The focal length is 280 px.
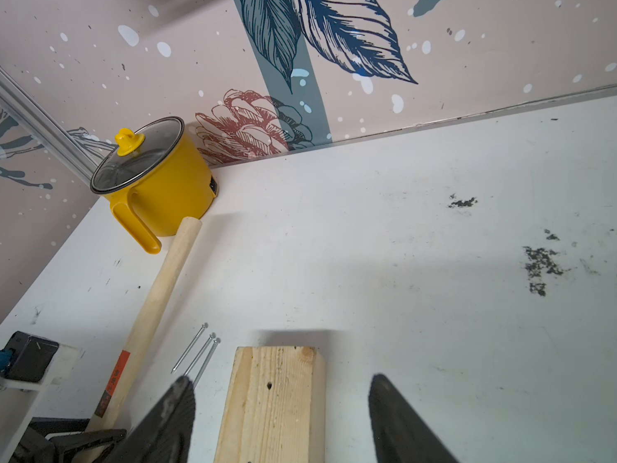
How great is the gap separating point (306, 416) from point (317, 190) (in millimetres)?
283

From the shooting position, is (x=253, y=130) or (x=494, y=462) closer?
(x=494, y=462)

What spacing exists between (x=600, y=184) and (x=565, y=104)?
0.129m

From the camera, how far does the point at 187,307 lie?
36.5cm

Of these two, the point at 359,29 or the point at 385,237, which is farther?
the point at 359,29

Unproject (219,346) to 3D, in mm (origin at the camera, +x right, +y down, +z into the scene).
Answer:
(-105, 124, 316)

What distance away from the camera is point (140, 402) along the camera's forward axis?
0.303 metres

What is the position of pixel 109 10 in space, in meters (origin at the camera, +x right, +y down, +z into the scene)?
(-0.320, -0.331, 0.414)

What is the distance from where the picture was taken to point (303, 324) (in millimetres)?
304

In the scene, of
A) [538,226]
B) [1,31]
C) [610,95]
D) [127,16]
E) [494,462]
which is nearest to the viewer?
[494,462]

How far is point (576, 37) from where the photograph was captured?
36.5cm

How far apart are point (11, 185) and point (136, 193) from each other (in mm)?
438

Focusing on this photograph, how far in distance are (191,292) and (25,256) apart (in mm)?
510

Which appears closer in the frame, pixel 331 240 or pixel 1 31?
pixel 331 240

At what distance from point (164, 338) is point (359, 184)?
0.326 metres

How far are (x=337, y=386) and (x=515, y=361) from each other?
14.2 cm

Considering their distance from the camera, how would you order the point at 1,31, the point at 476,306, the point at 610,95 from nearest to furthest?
the point at 476,306 < the point at 610,95 < the point at 1,31

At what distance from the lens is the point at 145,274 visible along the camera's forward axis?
432 millimetres

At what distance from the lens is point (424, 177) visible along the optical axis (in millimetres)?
376

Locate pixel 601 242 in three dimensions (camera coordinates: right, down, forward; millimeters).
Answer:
(254, 9, 271)

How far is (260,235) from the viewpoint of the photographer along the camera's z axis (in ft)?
1.321

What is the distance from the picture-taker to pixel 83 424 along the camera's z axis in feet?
0.893

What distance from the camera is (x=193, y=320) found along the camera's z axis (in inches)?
13.74
